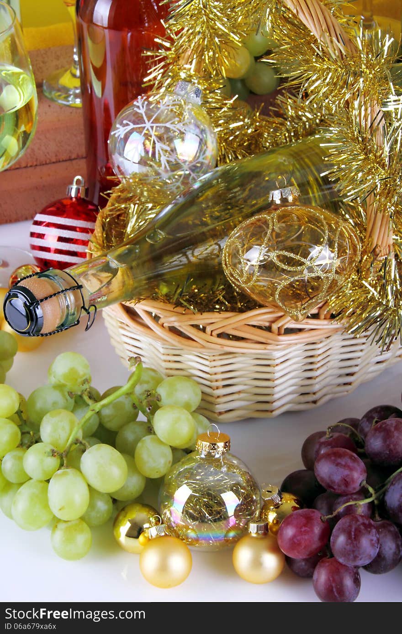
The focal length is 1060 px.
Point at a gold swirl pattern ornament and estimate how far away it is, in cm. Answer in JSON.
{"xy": [291, 257], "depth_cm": 58.1}
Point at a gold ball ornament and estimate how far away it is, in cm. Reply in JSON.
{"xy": [258, 555], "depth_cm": 52.0}
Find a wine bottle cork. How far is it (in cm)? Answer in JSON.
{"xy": [47, 305], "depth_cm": 53.6}
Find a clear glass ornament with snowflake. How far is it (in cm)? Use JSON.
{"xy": [164, 137], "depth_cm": 65.2}
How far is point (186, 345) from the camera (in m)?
0.597
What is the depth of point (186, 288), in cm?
66.0
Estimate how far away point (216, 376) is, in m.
0.610
